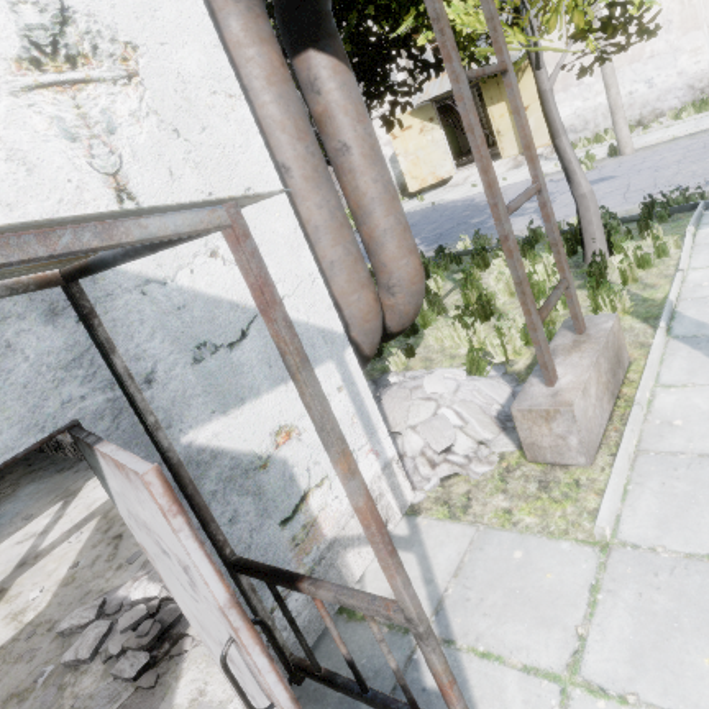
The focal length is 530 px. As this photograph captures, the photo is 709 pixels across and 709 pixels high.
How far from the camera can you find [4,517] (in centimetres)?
846

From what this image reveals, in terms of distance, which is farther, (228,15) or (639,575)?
(228,15)

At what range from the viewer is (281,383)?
3.92m

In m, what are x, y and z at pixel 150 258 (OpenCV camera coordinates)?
(-1.21, -0.60, 3.25)

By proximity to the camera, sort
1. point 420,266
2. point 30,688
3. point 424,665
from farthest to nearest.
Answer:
point 420,266 > point 30,688 > point 424,665

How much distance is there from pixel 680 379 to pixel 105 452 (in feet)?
16.0

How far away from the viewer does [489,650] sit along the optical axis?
337cm

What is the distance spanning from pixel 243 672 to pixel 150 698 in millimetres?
1883

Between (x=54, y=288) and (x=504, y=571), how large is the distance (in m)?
3.38

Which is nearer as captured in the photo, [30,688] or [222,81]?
[222,81]

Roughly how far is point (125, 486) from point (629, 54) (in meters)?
24.8

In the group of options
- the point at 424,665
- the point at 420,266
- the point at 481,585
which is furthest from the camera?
the point at 420,266

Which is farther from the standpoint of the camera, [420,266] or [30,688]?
[420,266]

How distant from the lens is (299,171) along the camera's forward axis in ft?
15.7

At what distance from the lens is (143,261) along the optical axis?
3218 millimetres

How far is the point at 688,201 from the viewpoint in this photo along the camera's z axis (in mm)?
8963

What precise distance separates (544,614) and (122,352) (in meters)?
3.03

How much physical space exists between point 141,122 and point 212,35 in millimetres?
949

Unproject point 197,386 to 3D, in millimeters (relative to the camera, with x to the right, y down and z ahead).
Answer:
(-962, 177, 3447)

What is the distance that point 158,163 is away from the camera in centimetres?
330

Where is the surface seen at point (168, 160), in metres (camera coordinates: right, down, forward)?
(-1.16, -1.24, 3.34)

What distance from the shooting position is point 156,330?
327 cm

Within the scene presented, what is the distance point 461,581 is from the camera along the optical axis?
3.93m
